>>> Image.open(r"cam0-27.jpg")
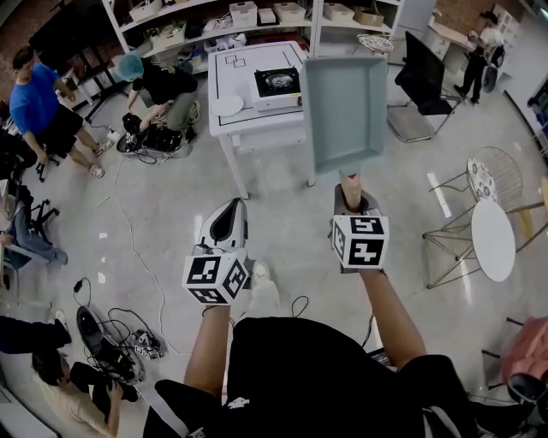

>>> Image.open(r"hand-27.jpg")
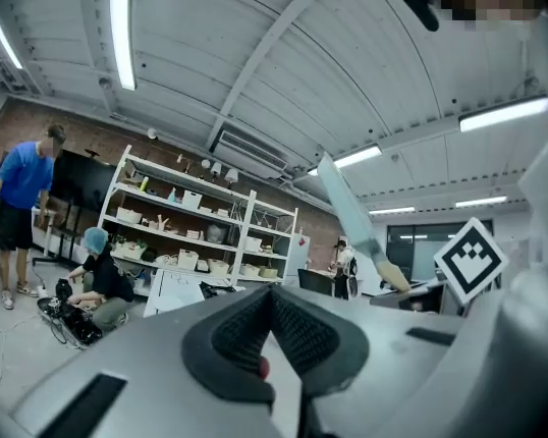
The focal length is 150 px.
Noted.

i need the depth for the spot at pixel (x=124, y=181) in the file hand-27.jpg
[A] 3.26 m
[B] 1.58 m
[B]
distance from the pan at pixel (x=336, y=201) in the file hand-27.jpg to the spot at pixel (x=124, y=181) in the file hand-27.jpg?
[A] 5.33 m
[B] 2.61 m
[B]
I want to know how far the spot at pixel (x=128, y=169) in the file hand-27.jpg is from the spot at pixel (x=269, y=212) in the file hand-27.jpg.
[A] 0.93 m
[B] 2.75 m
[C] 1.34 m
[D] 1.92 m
[B]
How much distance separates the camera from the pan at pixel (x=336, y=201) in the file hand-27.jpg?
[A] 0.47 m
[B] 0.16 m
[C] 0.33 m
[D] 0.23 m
[D]
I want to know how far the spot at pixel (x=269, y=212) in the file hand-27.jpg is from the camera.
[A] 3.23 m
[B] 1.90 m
[A]
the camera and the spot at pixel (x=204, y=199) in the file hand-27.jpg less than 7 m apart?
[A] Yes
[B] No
[A]
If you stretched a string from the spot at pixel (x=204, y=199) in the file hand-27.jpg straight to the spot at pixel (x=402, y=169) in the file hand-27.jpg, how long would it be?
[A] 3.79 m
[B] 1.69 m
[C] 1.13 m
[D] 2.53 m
[A]
